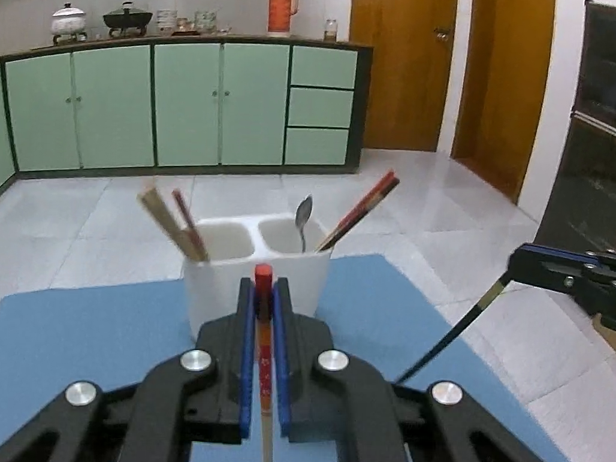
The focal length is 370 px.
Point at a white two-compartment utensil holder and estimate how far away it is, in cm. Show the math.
Location: (238, 242)
Edges: (184, 282), (329, 261)
Span in pixels = √((329 − 184)² + (282 − 261)²) = 147 px
Actual span ≈ 14.2 cm
Distance from the camera = focal length × actual span / span in pixels = 370 × 14.2 / 147 = 35.7 cm
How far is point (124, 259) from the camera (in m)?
1.35
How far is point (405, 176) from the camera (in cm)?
227.2
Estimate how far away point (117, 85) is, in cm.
182.7
